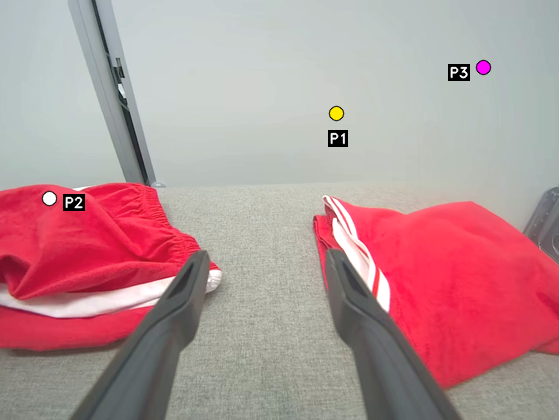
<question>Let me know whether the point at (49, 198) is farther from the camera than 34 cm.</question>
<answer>no</answer>
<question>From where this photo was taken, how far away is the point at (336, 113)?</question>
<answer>I'd say 59.7 cm.</answer>
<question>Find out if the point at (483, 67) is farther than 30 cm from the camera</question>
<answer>yes</answer>
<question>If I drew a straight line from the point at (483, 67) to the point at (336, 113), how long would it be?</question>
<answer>Around 27.3 cm, point to point.</answer>
